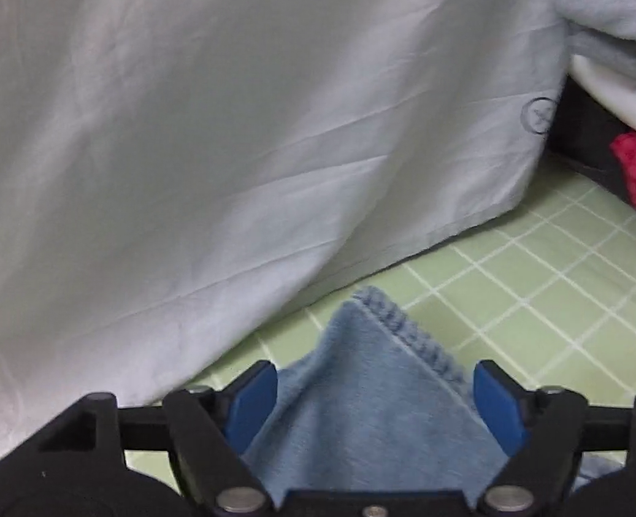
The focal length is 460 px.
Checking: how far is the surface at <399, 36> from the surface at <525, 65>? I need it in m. 0.100 m.
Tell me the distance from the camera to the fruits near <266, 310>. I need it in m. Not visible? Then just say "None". None
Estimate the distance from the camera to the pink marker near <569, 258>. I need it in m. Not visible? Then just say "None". None
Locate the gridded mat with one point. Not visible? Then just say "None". <584, 321>
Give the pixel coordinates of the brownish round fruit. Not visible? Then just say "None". None
